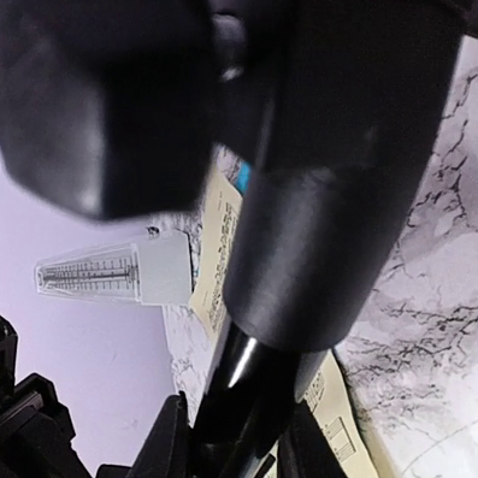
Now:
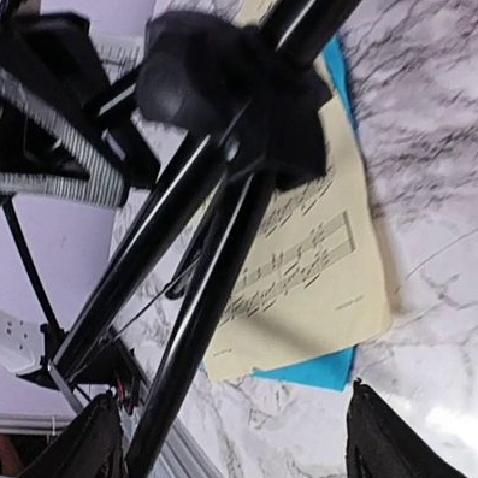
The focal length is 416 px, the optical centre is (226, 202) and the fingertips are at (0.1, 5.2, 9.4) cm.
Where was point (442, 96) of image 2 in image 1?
[390, 307]
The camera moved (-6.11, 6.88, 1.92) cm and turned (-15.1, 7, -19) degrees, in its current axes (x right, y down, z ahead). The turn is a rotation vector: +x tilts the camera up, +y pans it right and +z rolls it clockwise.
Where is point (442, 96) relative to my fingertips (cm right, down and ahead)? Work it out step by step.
Match in image 1: (390, 307)
Lens distortion: too large to triangulate
Estimated depth ≈ 17.4 cm
Right of the camera ≈ 10.2 cm
Down from the camera ≈ -5.0 cm
Offset = (right, down, depth) - fingertips = (10.2, -5.0, 17.4) - (0.1, 5.2, 9.4) = (10.1, -10.2, 8.0) cm
If I closed now, would that point be between the fingertips? no
